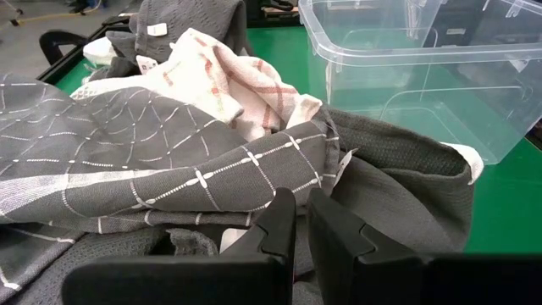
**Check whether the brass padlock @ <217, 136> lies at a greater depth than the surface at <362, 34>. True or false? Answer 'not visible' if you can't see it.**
not visible

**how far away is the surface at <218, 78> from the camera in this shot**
249mm

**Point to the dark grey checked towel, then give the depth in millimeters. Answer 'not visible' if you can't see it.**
<152, 152>, 233mm

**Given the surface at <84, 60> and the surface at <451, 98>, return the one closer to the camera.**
the surface at <451, 98>

